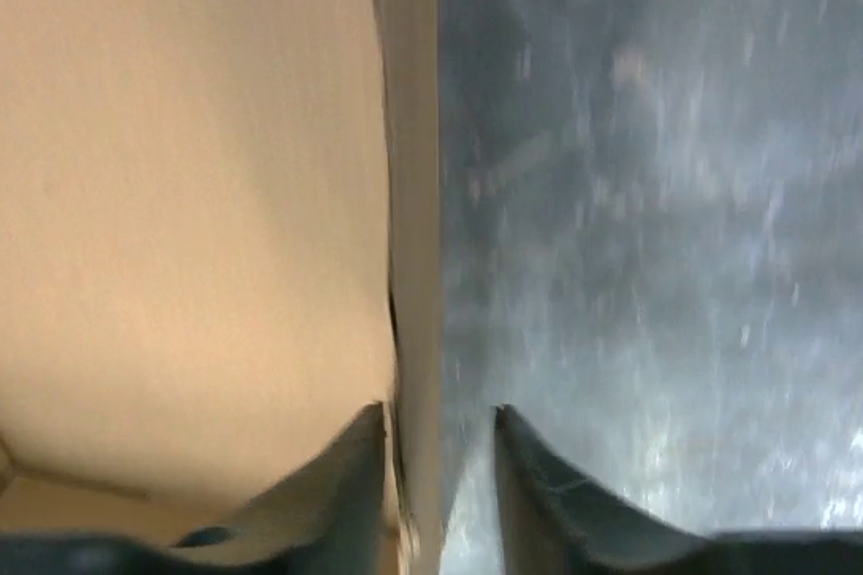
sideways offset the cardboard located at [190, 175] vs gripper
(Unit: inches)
Left 2.5 inches
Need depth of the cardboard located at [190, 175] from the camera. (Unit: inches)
Around 6.2 inches
